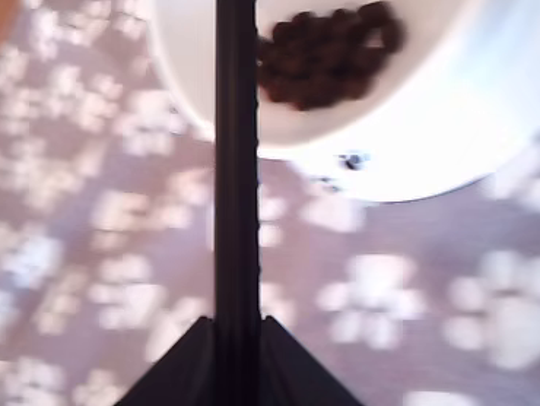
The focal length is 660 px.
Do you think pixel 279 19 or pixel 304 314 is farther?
pixel 304 314

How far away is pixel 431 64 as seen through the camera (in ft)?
0.49

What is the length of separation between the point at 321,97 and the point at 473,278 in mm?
68

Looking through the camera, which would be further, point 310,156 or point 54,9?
point 54,9

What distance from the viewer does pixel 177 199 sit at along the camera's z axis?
277 millimetres

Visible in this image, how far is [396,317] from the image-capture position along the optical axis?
202 mm

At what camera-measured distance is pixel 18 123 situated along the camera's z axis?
15.15 inches

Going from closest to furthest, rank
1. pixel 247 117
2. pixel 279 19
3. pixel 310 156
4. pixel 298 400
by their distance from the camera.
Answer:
pixel 298 400 < pixel 247 117 < pixel 310 156 < pixel 279 19

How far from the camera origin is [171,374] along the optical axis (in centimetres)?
10.3

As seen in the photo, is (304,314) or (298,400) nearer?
(298,400)

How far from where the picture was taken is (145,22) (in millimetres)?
330

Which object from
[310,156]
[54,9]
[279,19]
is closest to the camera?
[310,156]

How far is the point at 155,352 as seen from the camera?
25.9cm

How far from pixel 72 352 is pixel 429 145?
185 mm

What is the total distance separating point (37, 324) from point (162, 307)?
85 mm

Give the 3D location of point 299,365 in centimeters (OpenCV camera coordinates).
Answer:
(0.5, 2.6, 10.7)

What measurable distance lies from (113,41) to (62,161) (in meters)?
0.07

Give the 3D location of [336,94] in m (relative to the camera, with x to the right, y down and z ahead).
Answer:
(0.017, -0.028, 0.173)

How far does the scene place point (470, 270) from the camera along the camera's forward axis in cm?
19.3

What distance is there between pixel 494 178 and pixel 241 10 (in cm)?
9.7

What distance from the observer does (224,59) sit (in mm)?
136

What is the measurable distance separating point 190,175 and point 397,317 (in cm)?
11.3

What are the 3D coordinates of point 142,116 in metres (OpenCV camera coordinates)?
(-0.060, -0.041, 0.309)
